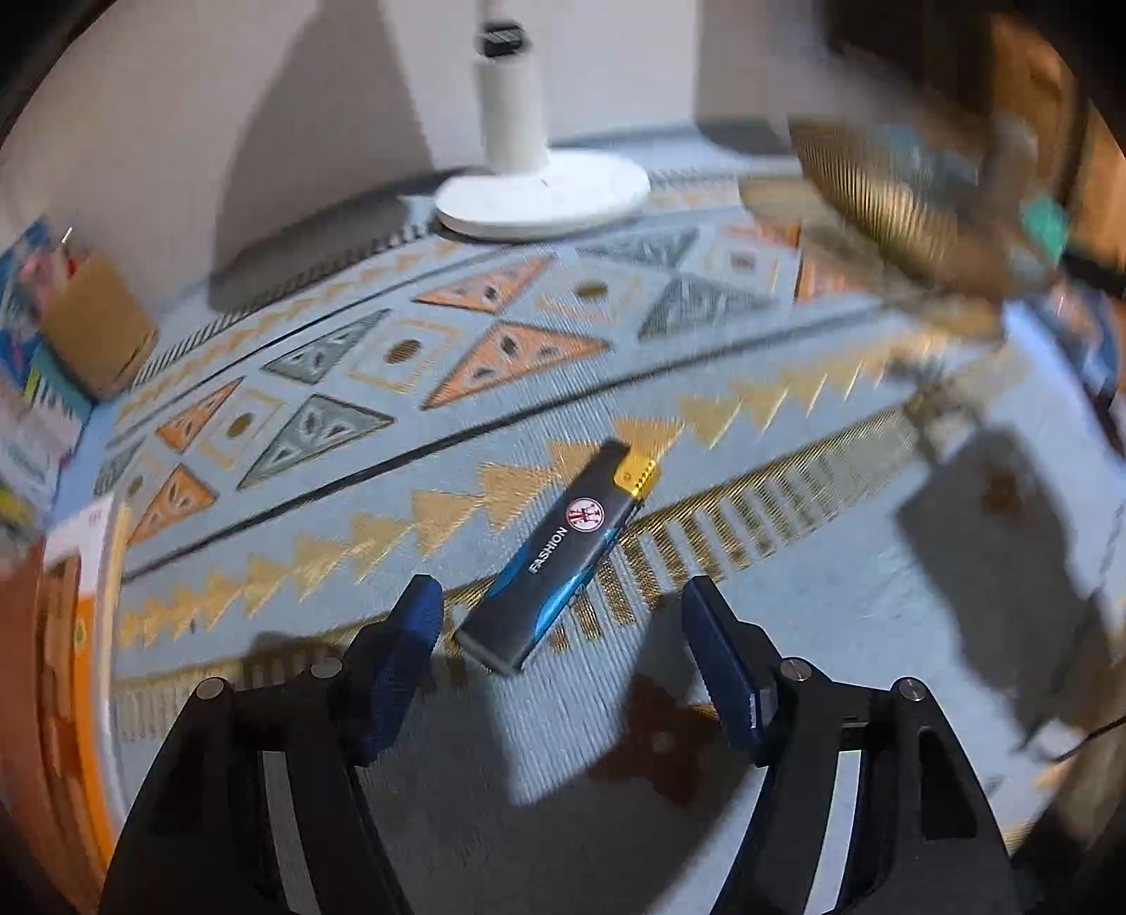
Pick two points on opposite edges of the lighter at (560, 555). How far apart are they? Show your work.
Actual size ≈ 2.1 cm
Edges: (532, 533), (590, 578)
Size in pixels = √((590 - 532)² + (578 - 533)²) = 73 px
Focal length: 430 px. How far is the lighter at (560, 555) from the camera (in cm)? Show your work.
Distance = focal length × actual size / size in pixels = 430 × 2.1 / 73 = 12.4 cm
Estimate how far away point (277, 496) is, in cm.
15.6
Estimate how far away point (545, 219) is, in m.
0.226
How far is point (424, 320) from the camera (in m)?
0.206
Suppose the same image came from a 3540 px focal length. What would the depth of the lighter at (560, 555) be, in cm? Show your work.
Distance = focal length × actual size / size in pixels = 3540 × 2.1 / 73 = 101.8 cm
